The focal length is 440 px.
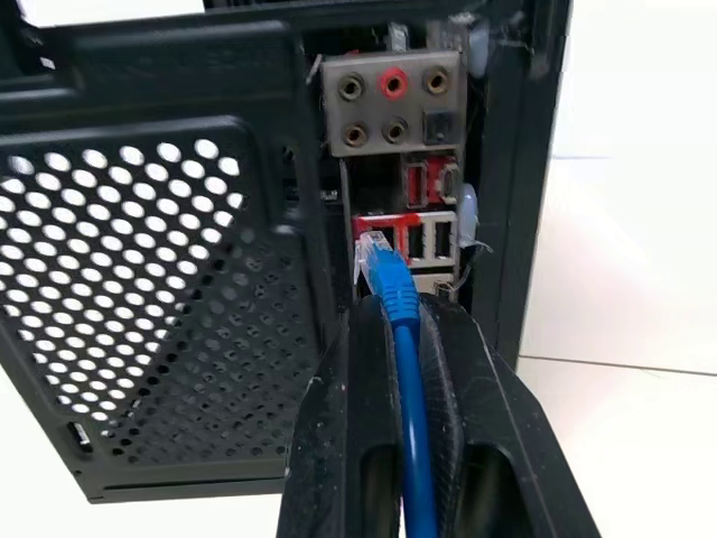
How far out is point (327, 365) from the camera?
0.07 metres

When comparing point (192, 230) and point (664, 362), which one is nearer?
point (192, 230)

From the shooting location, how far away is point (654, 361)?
0.864 ft

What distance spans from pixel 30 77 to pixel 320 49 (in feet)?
0.24

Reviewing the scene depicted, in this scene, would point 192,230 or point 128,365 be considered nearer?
point 192,230

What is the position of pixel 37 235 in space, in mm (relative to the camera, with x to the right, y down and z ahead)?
(-95, -10, 131)

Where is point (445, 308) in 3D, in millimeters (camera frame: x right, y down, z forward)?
(17, 7, 80)

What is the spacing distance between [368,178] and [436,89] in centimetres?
3.3

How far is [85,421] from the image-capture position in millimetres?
172

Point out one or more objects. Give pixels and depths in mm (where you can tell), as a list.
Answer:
- blue ethernet cable (413, 414)
- port (385, 230): 138 mm

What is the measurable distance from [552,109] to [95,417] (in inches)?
7.55

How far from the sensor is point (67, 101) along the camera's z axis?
112 mm

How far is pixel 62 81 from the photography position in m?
0.11

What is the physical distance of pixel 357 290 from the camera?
0.478ft

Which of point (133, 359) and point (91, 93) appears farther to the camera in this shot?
point (133, 359)

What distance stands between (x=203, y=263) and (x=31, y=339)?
0.07 metres

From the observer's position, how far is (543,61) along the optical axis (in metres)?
0.11

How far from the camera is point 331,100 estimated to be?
0.12 m
